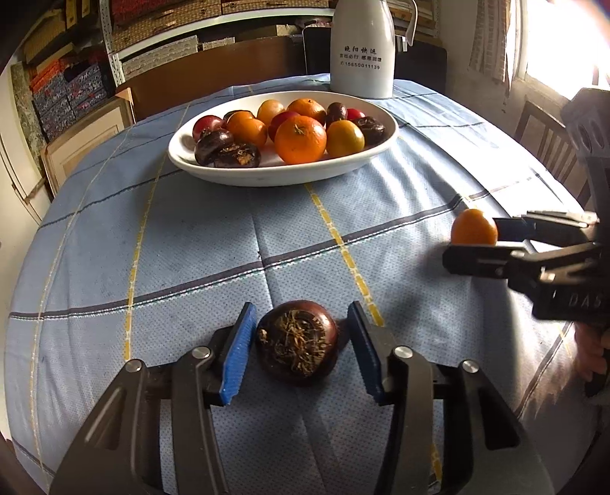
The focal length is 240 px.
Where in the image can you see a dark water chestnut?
(297,342)

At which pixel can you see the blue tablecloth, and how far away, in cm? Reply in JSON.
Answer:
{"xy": [190, 243], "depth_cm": 16.6}

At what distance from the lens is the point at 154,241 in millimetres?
170

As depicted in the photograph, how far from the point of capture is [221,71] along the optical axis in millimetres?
824

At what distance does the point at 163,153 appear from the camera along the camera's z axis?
0.910 feet

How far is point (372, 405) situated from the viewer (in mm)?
94

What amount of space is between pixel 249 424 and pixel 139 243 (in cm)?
16.8

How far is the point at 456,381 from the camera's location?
2.36 inches

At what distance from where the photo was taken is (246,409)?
0.315 feet

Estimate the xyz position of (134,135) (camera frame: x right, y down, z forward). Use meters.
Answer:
(-0.369, -0.254, 0.371)

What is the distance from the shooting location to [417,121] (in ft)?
1.026

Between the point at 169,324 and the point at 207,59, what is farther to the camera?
the point at 207,59

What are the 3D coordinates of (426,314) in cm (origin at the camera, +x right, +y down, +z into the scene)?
(7.4, 3.8, 12.2)

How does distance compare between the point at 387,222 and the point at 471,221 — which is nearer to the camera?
the point at 471,221

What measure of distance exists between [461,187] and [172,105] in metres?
1.208

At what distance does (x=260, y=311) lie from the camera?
131 mm

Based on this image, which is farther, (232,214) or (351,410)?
(232,214)

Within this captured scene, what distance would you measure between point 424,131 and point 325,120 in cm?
17.3

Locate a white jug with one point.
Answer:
(362, 50)

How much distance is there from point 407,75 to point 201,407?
1552 mm
